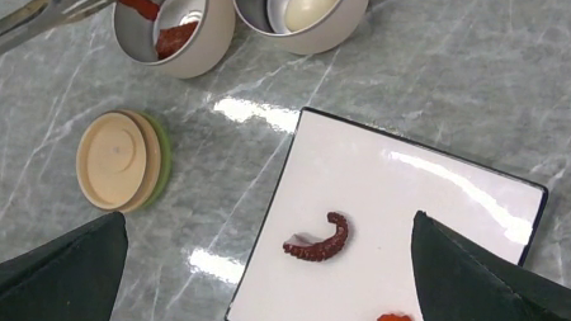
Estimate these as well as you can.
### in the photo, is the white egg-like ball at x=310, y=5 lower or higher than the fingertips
Higher.

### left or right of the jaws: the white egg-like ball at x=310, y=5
Right.

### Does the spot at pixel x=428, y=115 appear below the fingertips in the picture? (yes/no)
No.

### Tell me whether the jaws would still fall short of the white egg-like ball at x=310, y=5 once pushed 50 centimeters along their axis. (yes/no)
No.

